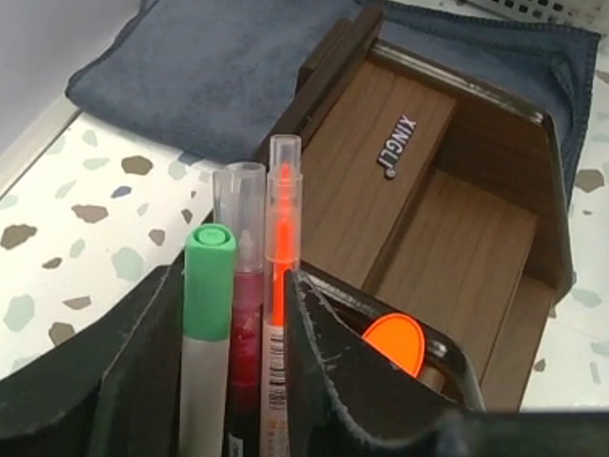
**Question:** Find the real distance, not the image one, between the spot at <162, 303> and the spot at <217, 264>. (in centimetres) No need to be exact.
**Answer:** roughly 4 cm

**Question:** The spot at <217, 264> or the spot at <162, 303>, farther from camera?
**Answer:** the spot at <217, 264>

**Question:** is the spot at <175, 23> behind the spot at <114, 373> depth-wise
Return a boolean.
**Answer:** true

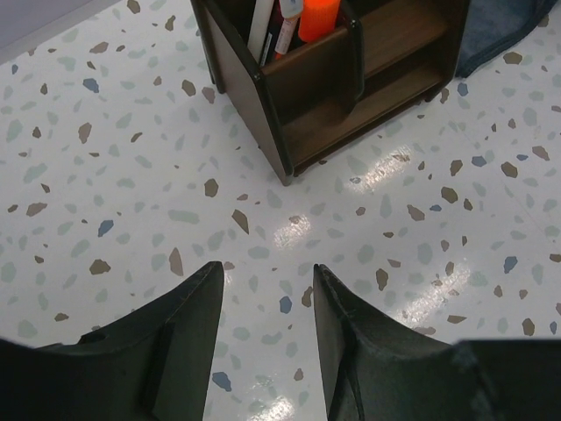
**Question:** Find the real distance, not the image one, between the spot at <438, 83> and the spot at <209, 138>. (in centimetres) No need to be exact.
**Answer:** roughly 23 cm

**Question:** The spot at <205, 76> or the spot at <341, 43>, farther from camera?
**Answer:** the spot at <205, 76>

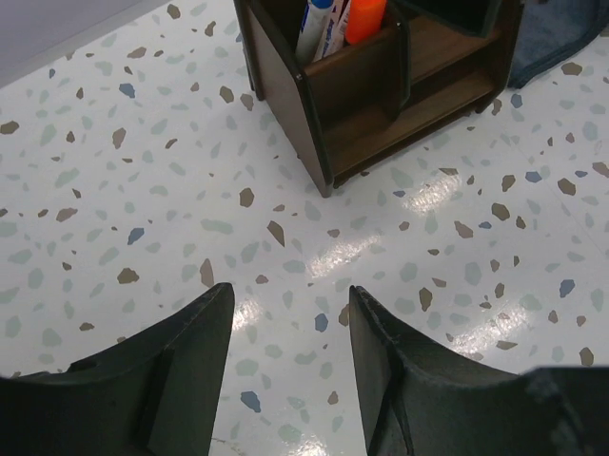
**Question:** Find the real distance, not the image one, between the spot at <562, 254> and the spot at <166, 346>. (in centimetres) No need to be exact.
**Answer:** roughly 37 cm

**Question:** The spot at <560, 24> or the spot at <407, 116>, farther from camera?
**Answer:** the spot at <560, 24>

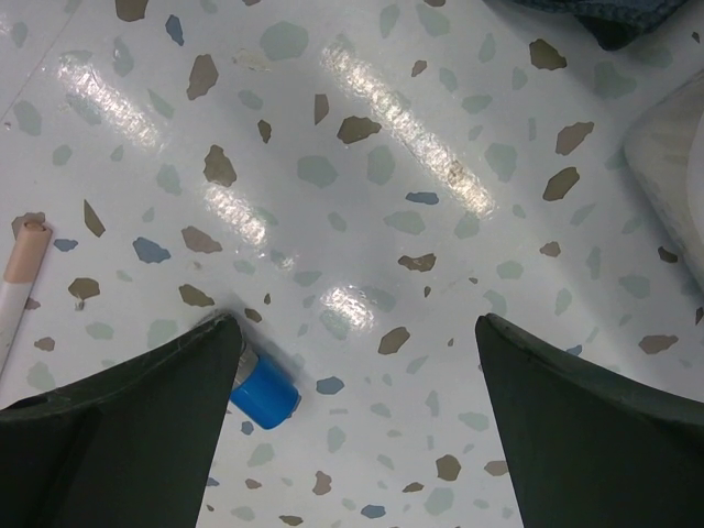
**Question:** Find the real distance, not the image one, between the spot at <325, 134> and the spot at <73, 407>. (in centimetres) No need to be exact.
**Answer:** roughly 16 cm

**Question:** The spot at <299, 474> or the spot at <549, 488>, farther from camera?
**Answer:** the spot at <299, 474>

